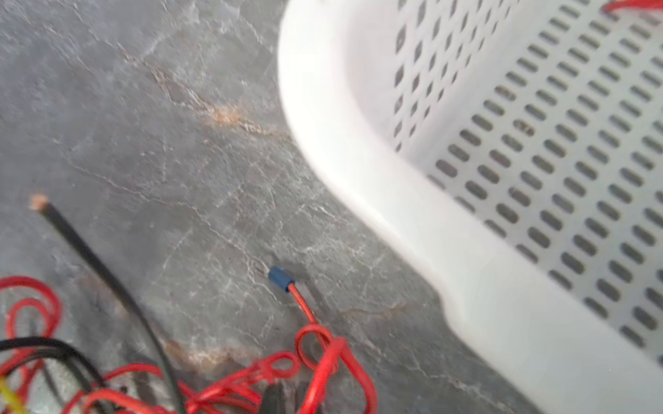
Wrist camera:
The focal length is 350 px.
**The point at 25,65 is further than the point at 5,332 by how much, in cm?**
About 3.5 centimeters

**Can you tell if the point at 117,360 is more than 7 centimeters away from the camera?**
Yep

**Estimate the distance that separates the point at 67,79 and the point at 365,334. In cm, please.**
About 20.8 centimeters

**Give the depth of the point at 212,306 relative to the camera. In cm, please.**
About 15.8 centimeters

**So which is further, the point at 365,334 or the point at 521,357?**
The point at 365,334

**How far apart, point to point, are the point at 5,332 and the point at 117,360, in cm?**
About 5.9 centimeters

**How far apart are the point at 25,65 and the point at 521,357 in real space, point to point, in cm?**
About 26.5 centimeters

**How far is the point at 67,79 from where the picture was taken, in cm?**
About 18.3 centimeters

